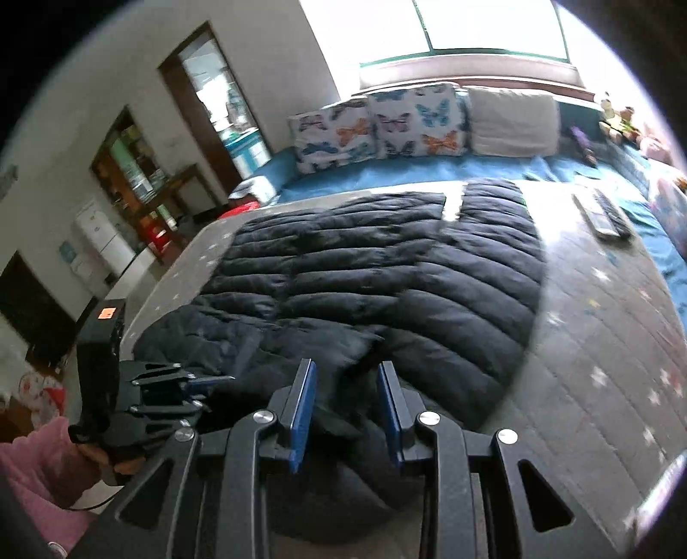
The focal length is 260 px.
true distance point 545,371 to point 496,384	78 mm.
dist point 343,99 to point 274,261	1767 mm.
point 343,99 distance to camera	1539 mm.
more distant: point 274,261 or point 496,384	Point 274,261.
direct distance point 288,269–point 545,436	393 mm.
